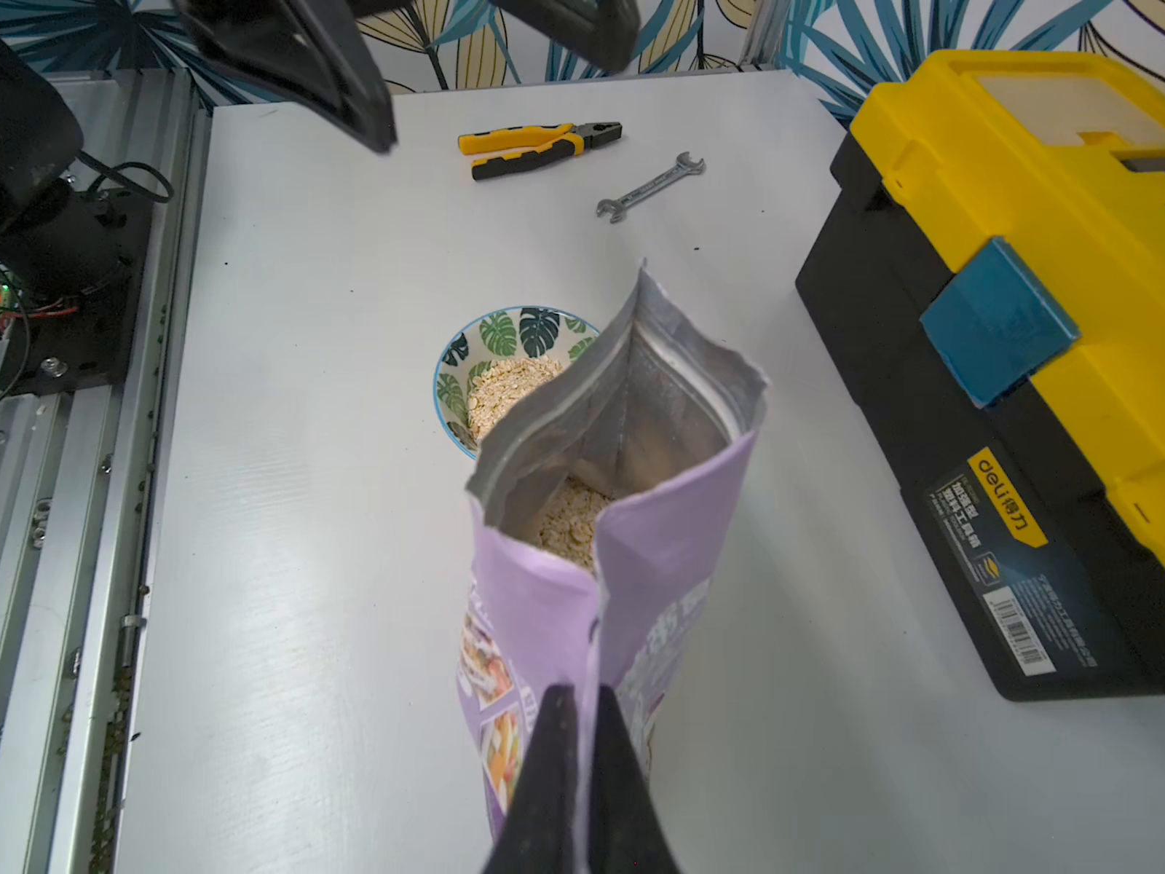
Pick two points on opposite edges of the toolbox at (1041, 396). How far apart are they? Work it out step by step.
Actual size: about 36.4 cm
Edge pixels: (1041, 52), (1041, 698)
Apparent size = 698 - 52 = 646 px
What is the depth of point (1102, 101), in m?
0.29
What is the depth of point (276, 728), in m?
0.26
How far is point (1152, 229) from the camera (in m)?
0.23
